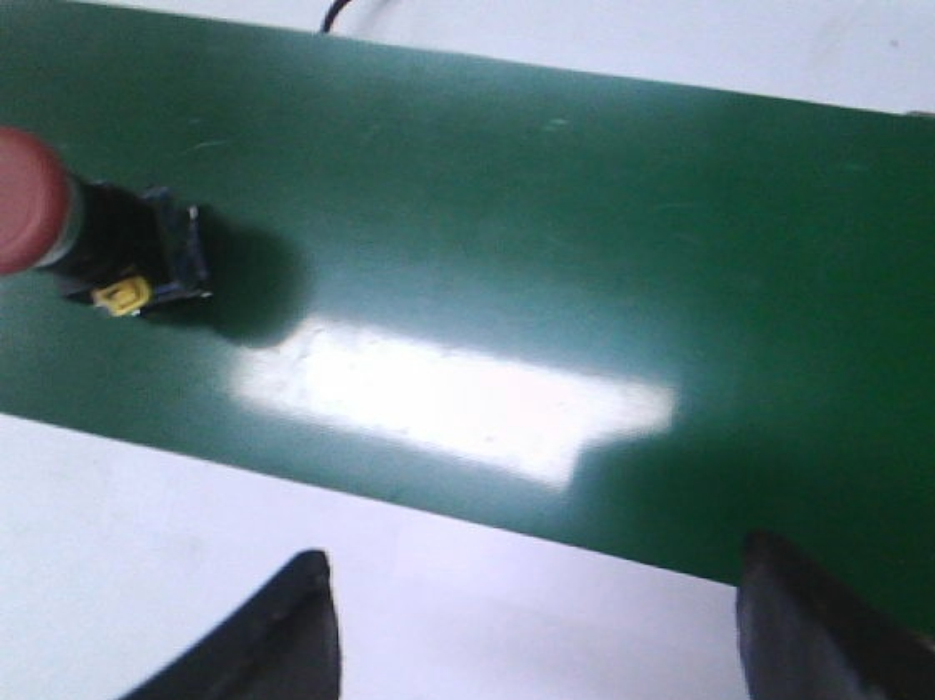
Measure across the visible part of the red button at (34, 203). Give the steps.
Actual span ≈ 2.8 cm
Edges: (34, 264), (35, 137)
Apparent span = sqrt((35 - 34)^2 + (264 - 137)^2) = 127 px
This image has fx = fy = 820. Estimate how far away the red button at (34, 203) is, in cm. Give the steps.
Depth = focal length * actual span / apparent span = 820 * 2.8 / 127 = 18.1 cm
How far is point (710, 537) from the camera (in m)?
0.24
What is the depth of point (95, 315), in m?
0.28
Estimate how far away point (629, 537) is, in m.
0.25
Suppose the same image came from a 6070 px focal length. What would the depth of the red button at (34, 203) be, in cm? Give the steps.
Depth = focal length * actual span / apparent span = 6070 * 2.8 / 127 = 133.8 cm
